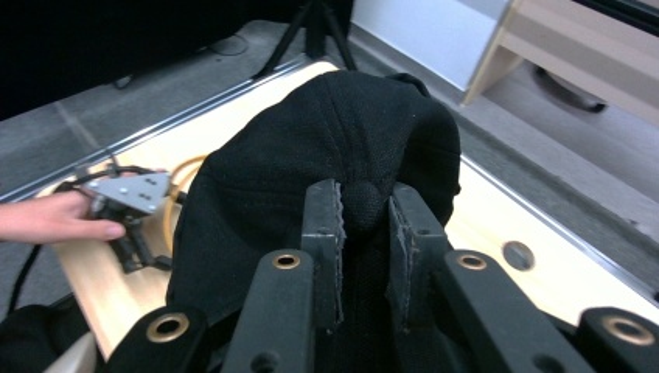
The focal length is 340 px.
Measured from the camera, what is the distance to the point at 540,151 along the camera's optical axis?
1.49 meters

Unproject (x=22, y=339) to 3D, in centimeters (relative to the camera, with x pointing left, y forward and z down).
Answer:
(41.7, 45.8, 20.8)

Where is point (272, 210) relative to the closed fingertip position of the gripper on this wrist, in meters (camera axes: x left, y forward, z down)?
(0.029, 0.012, 0.000)

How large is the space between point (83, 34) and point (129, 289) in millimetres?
1268

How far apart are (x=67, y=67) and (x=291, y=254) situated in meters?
1.65

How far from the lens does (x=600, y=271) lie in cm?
50.6

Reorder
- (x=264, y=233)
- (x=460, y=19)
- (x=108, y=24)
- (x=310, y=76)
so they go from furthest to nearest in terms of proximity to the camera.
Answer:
(x=460, y=19) → (x=108, y=24) → (x=310, y=76) → (x=264, y=233)

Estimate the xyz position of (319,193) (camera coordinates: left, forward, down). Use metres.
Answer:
(0.003, 0.099, 0.002)

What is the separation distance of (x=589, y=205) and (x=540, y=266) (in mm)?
1112

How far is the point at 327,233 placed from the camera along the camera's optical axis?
7.9cm

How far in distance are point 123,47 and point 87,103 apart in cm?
31.5

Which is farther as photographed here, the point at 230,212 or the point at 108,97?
the point at 108,97

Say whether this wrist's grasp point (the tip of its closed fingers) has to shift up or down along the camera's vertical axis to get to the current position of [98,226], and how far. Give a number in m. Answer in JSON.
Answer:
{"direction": "down", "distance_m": 0.036}

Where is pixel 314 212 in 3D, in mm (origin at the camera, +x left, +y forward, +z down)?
(3, 89, 6)

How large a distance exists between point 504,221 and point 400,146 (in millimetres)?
507

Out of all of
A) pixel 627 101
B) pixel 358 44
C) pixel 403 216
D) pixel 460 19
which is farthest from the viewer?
pixel 358 44

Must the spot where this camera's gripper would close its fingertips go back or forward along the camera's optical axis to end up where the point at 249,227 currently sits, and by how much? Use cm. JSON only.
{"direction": "forward", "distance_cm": 1.9}

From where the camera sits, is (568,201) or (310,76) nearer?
(310,76)

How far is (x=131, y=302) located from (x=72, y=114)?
1406 millimetres

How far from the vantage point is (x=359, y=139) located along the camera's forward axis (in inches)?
4.62

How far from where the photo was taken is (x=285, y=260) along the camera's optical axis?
73mm

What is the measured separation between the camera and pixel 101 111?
1469 millimetres

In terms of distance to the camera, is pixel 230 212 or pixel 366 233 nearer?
pixel 366 233

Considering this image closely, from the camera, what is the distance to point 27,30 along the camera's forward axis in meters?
1.13

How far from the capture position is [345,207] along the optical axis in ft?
0.34

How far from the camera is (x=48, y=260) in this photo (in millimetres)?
1114

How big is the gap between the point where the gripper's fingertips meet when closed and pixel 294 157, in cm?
3.0
